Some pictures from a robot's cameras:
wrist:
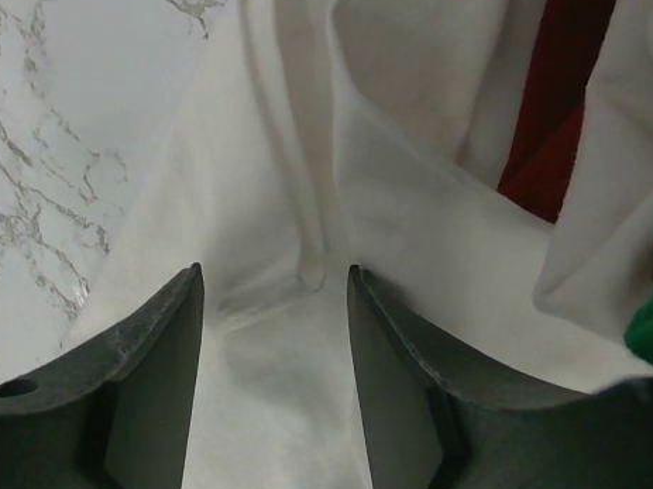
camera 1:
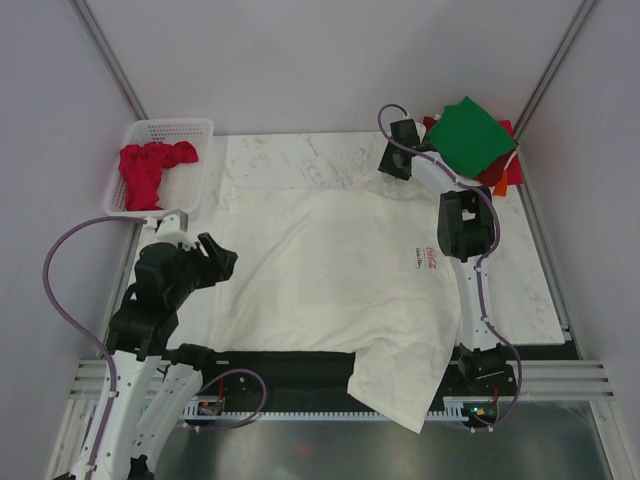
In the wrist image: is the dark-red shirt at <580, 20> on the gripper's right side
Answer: Yes.
